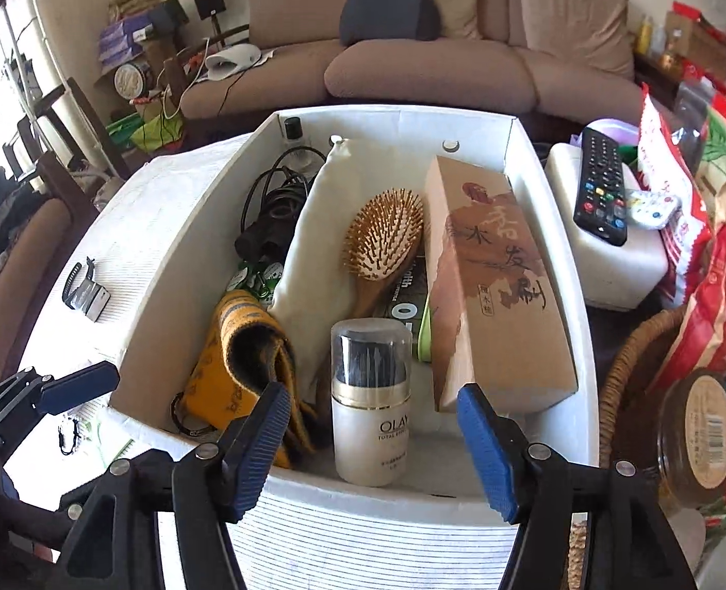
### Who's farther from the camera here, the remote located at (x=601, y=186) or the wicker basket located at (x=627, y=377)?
The remote

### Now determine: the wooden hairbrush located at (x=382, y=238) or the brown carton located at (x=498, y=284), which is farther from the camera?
The wooden hairbrush

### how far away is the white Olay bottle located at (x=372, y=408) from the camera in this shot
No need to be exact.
0.16 m

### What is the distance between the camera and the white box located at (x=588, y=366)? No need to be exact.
0.15 m

